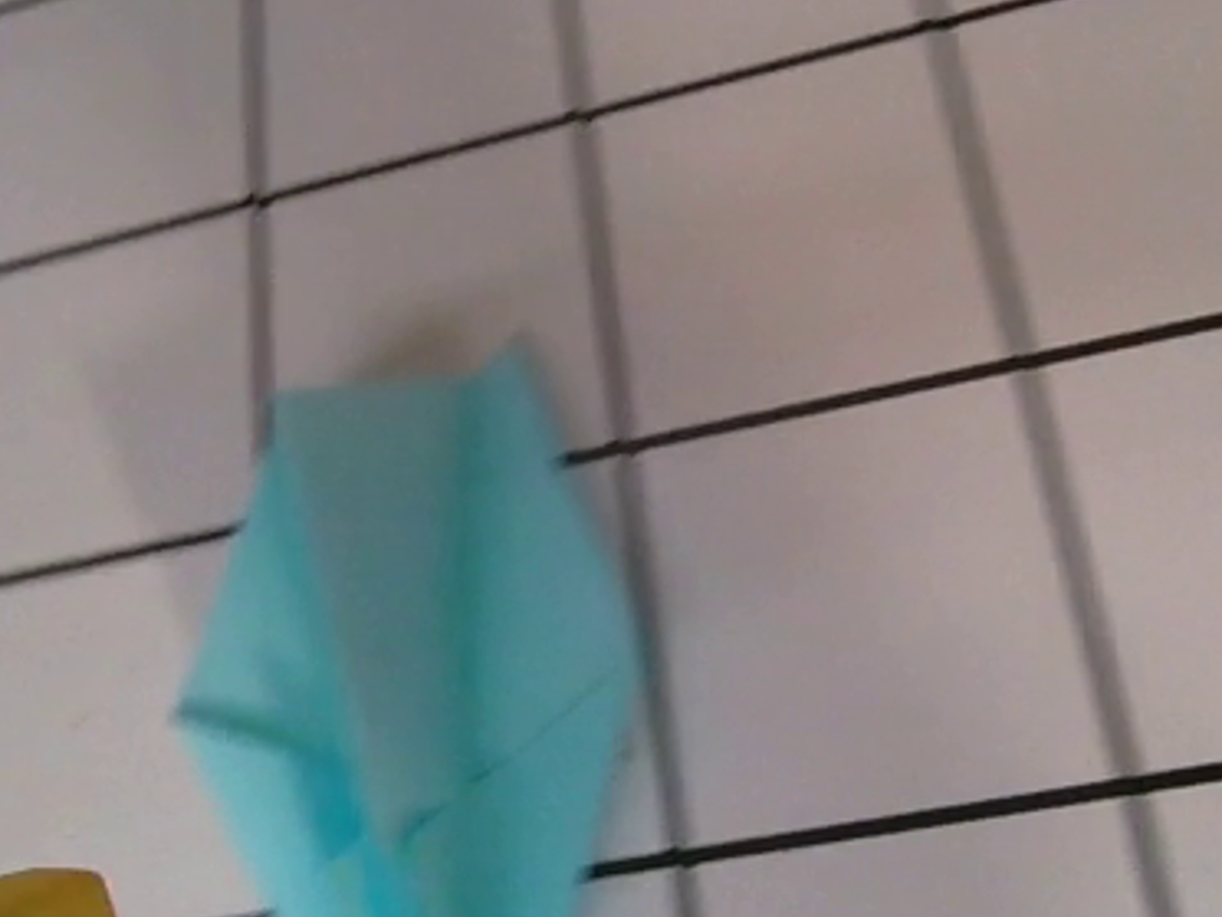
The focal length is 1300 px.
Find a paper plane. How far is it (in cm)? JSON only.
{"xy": [425, 787], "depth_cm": 29.1}
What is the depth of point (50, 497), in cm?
36.3
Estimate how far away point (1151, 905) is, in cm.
26.8
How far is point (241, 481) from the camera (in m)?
0.350
